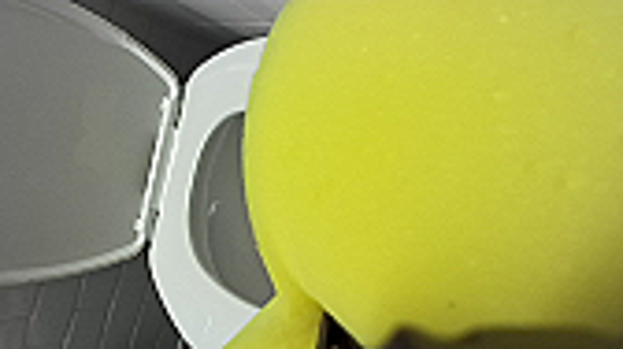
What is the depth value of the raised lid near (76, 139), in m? Roughly 0.441 m from the viewpoint.
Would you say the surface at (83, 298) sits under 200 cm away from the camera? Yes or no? Yes
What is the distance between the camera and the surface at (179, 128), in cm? I'd estimate 48.3 cm.
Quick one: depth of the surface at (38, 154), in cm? 41.9 cm.
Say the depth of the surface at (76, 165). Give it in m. Maybe 0.444 m.
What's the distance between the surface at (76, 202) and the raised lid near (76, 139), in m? roughly 0.088 m
